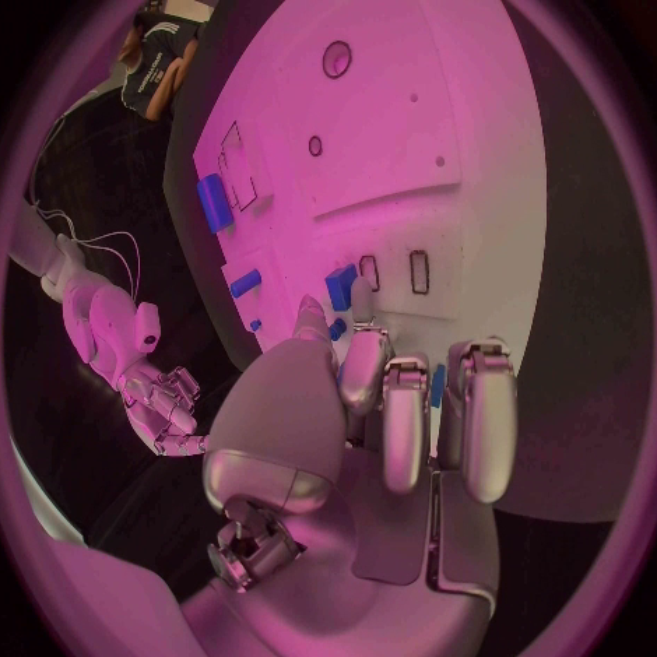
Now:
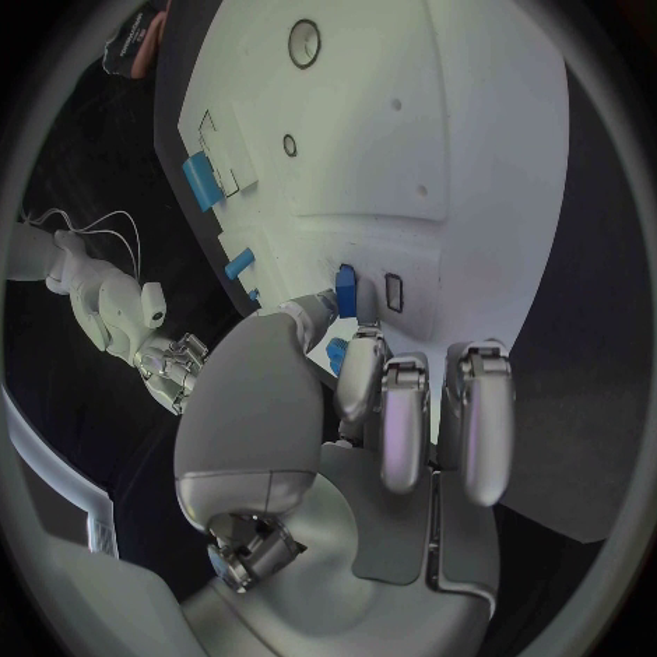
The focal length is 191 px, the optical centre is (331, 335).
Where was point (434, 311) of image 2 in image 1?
[459, 282]
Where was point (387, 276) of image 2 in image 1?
[412, 254]
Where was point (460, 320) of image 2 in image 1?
[484, 287]
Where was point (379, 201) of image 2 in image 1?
[402, 179]
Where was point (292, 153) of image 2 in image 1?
[317, 152]
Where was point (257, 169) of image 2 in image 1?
[275, 182]
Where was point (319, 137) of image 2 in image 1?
[345, 133]
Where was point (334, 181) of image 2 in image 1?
[359, 169]
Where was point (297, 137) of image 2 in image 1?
[323, 137]
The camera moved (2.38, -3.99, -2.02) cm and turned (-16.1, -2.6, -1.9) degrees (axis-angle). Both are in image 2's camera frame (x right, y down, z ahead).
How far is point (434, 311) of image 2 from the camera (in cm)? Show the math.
Same point in image 1: (459, 282)
Lens distortion: too large to triangulate
Estimated depth ≈ 11.0 cm
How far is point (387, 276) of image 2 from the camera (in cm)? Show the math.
Same point in image 1: (412, 254)
Lens distortion: too large to triangulate
Estimated depth ≈ 11.6 cm
